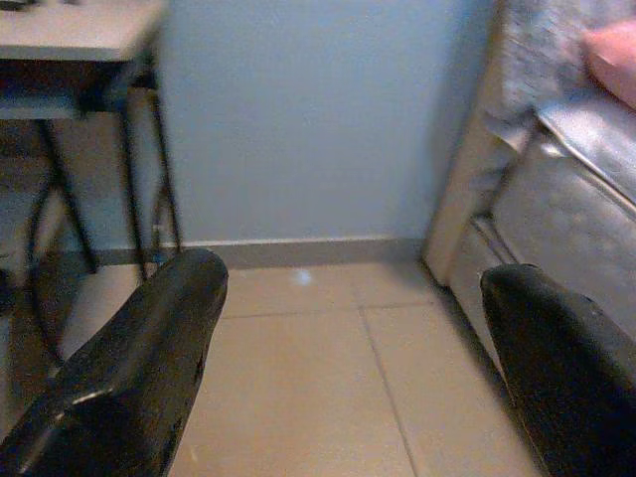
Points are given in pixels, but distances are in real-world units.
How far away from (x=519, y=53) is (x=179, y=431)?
914mm

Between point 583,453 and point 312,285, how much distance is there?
3.246 feet

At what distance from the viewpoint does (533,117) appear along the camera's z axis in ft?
2.800

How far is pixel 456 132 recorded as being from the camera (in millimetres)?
988

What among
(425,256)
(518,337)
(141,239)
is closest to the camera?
(518,337)

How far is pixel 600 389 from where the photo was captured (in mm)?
61

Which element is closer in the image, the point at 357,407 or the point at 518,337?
the point at 518,337

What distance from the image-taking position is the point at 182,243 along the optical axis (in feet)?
3.408

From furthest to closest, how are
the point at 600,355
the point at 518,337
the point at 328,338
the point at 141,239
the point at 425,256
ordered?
the point at 425,256, the point at 328,338, the point at 141,239, the point at 518,337, the point at 600,355

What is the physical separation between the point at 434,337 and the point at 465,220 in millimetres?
308

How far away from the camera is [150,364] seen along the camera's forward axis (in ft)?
0.203

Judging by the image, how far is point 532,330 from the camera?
0.079m

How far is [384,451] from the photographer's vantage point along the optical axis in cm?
79.0

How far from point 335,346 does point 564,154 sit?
634 mm

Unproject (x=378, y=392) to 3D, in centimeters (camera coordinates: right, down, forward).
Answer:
(12.2, 32.8, 86.5)

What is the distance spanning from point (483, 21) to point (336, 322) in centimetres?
73.6

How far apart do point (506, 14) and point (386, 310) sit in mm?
684

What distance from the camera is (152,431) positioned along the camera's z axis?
0.064m

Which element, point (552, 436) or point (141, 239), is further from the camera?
point (141, 239)

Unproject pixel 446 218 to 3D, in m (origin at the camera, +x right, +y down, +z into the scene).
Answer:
(0.343, -0.056, 1.106)

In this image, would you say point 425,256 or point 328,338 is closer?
point 328,338

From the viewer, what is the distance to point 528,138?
877mm

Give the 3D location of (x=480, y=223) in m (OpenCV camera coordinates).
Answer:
(0.399, -0.039, 1.012)
